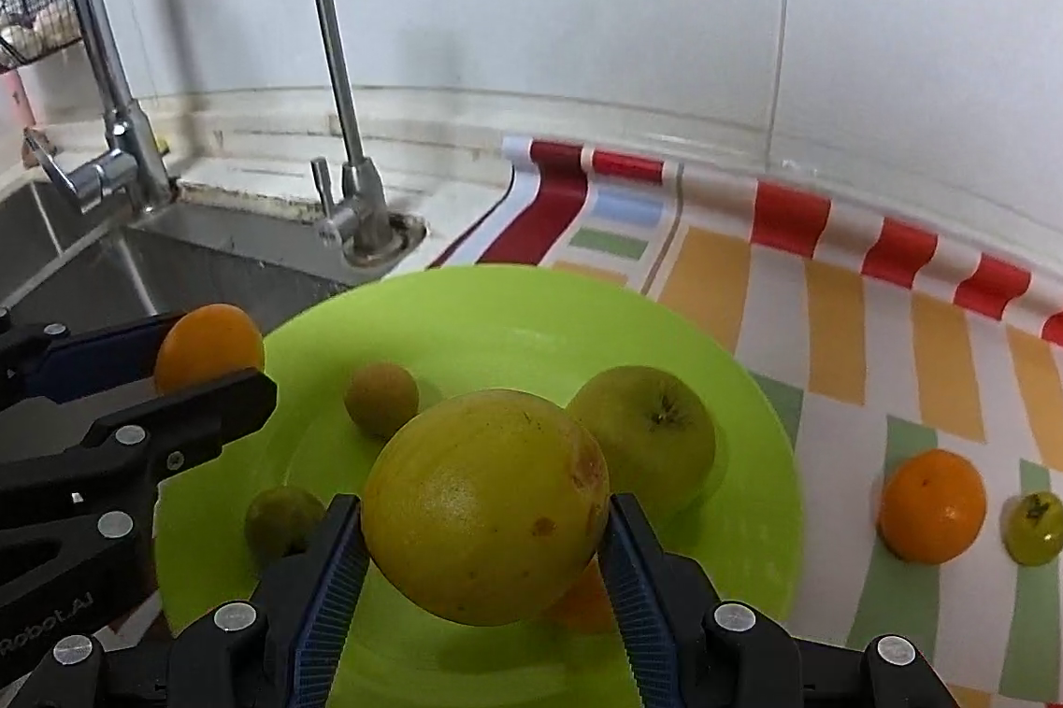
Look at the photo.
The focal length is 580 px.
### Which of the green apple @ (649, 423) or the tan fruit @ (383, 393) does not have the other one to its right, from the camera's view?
the green apple

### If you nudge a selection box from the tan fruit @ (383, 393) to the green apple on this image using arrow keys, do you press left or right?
right

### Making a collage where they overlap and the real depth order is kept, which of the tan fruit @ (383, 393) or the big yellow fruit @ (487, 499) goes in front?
the big yellow fruit

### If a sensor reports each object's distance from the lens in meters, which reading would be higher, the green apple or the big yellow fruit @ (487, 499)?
the green apple

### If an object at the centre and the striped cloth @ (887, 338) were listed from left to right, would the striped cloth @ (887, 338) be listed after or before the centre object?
after

